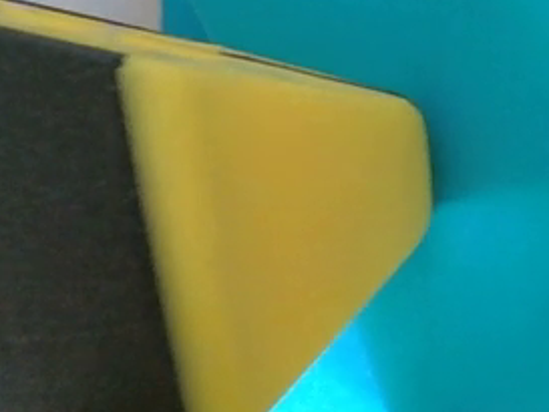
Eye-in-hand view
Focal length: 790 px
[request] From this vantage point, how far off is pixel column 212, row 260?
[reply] approx. 6.3 centimetres
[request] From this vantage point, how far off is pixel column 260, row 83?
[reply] approx. 6.5 centimetres
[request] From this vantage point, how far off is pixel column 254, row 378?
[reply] approx. 6.7 centimetres
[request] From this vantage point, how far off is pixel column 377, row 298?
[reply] approx. 10.3 centimetres
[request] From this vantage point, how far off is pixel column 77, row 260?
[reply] approx. 6.0 centimetres
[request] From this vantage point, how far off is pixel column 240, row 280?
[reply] approx. 6.5 centimetres
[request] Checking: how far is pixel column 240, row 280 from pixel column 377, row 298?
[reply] approx. 4.2 centimetres
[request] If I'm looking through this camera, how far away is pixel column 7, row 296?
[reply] approx. 6.0 centimetres
